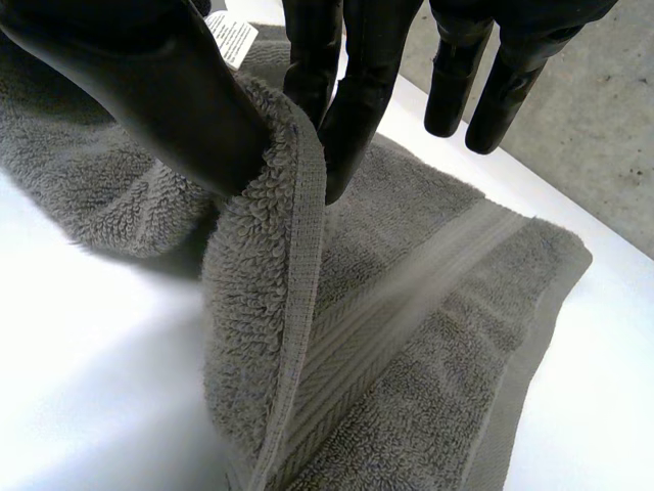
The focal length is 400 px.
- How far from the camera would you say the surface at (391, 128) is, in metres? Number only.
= 0.472
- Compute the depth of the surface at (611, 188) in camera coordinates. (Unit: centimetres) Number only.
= 56.1
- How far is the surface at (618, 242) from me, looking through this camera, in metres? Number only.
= 0.535
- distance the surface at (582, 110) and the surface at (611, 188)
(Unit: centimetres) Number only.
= 11.7
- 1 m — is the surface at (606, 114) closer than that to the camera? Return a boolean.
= True
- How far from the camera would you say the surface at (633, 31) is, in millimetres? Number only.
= 516
